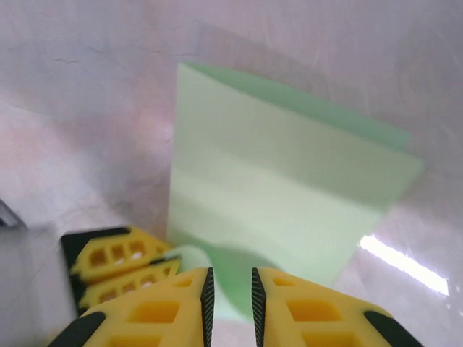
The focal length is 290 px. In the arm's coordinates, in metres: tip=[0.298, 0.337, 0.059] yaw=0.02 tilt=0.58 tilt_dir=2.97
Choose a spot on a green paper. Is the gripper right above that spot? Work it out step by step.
Green paper: pixel (277, 188)
Where the gripper would land: (291, 216)
Error right in the picture ≈ -0.007 m
Error up in the picture ≈ 0.012 m
Picture right, in the arm's axes = (cos(yaw), sin(yaw)) = (cos(0.02), sin(0.02)) = (1.000, 0.020)
Picture up, in the arm's axes = (-sin(yaw), cos(yaw)) = (-0.020, 1.000)
Move = error right × picture right + error up × picture up = -0.007 × (1.000, 0.020) + 0.012 × (-0.020, 1.000) = (-0.007, 0.012) m
Goal = tip + move = (0.298, 0.337) + (-0.007, 0.012) = (0.291, 0.349) m
Length of the move = √((-0.007)² + 0.012²) = 0.014 m
Lined up (within 0.02 m)? 0.014 < 0.02, so yes
